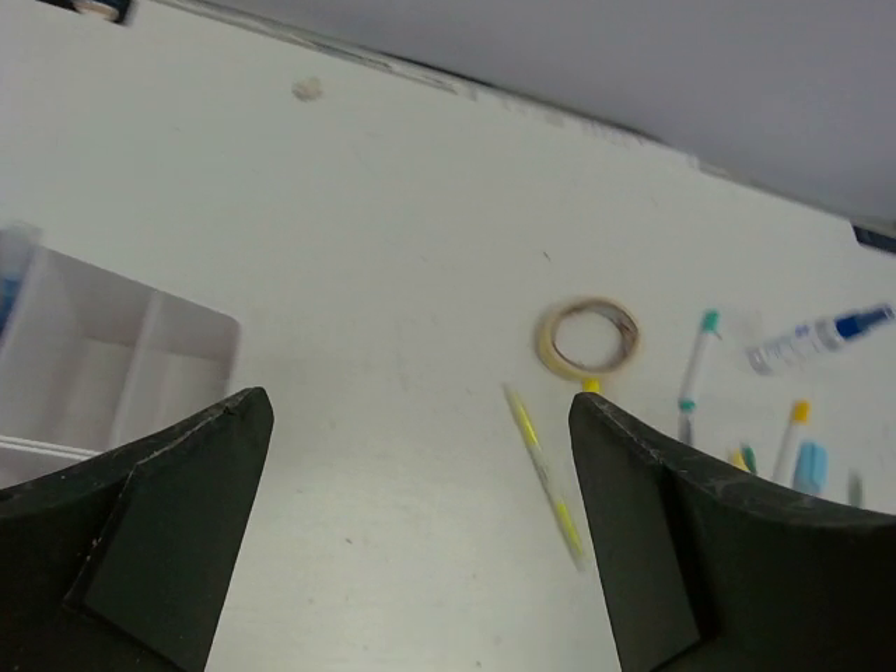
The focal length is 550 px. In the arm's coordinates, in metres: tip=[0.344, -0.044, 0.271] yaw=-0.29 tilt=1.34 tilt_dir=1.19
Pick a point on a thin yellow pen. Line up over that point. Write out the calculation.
Thin yellow pen: at (562, 511)
Going straight down, the gripper lands at: (293, 517)
Gap right in the picture ≈ 0.204 m
Gap up in the picture ≈ 0.013 m
Picture right, in the arm's axes = (cos(yaw), sin(yaw)) = (cos(-0.29), sin(-0.29)) = (0.958, -0.286)
Picture up, in the arm's axes = (-sin(yaw), cos(yaw)) = (0.286, 0.958)
Move = gap right × picture right + gap up × picture up = 0.204 × (0.958, -0.286) + 0.013 × (0.286, 0.958) = (0.199, -0.046) m
Target = tip + move = (0.344, -0.044) + (0.199, -0.046) = (0.543, -0.090) m
Distance to move = √(0.199² + (-0.046)²) = 0.204 m
Lined up to begin with (within 0.02 m)? 0.204 ≥ 0.02, so no
